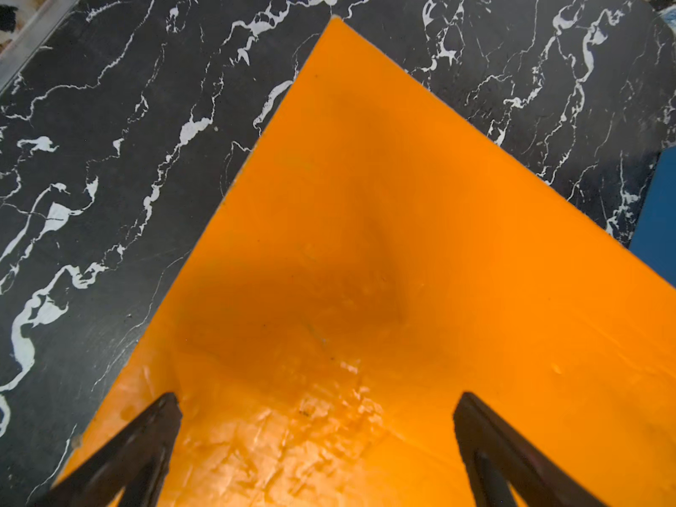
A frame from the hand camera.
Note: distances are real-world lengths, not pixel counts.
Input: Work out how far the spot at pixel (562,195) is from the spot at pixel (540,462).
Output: Around 309 millimeters.
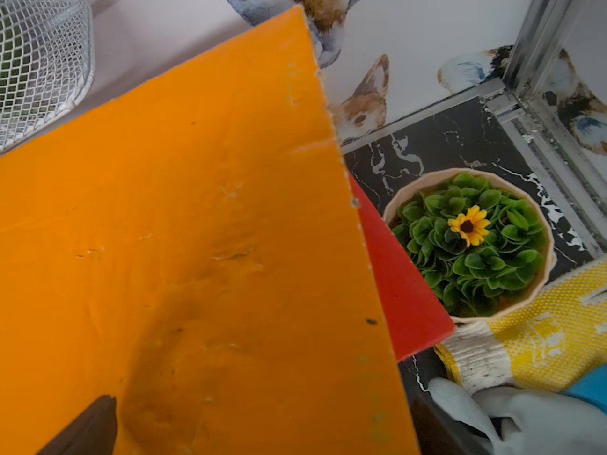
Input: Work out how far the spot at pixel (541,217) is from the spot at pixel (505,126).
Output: Around 222 millimeters.
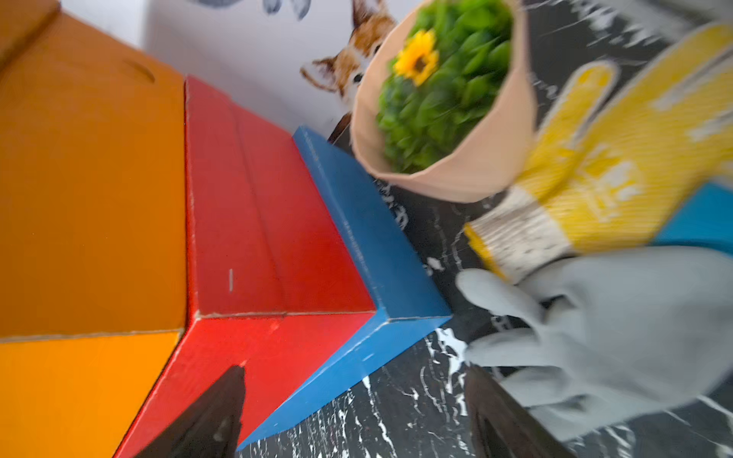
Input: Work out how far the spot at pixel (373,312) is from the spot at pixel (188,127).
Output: Around 178 millimeters.
